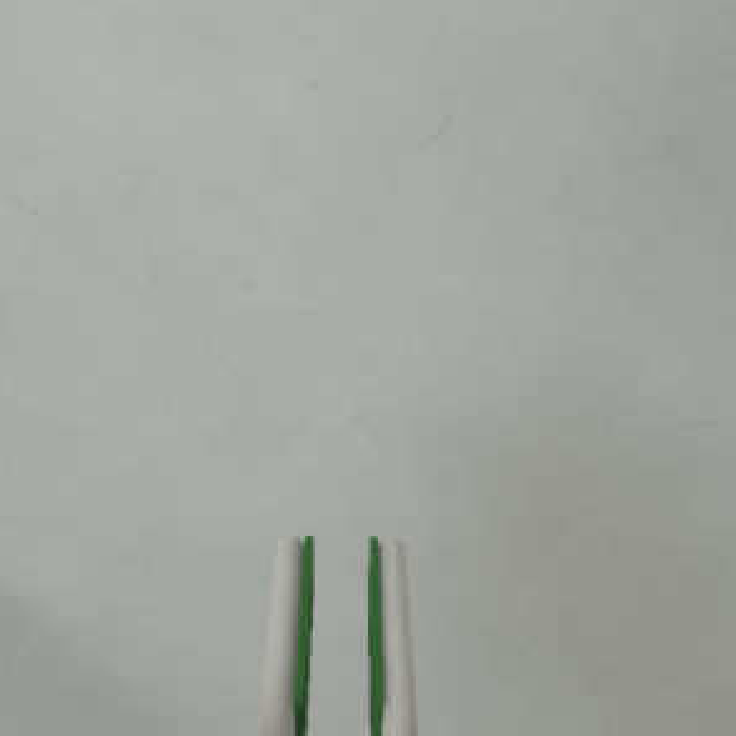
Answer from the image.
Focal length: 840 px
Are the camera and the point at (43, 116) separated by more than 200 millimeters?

yes

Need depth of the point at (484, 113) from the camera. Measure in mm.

339 millimeters

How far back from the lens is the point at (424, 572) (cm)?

45.1 centimeters

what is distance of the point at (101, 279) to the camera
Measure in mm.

364 millimeters

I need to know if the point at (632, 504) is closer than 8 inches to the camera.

no

